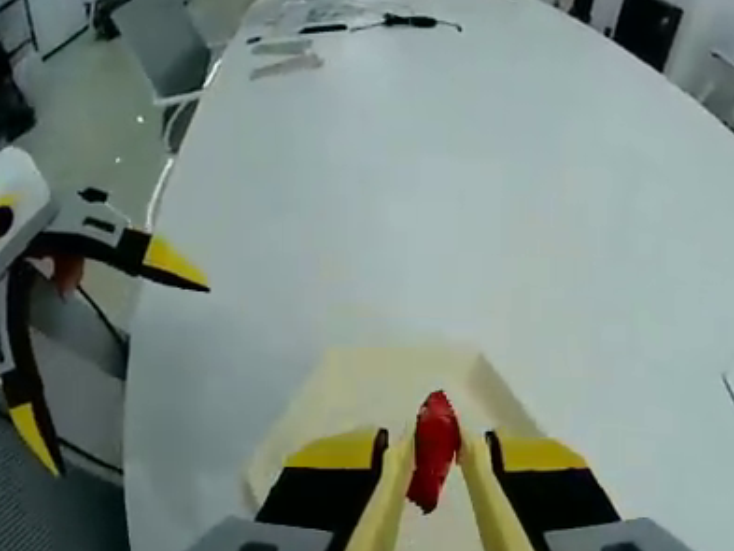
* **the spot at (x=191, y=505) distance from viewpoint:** 25.0 centimeters
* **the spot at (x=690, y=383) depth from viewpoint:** 27.9 centimeters
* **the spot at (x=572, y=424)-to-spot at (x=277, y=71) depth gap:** 42.1 centimeters
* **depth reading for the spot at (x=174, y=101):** 105.2 centimeters
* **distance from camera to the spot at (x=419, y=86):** 63.8 centimeters
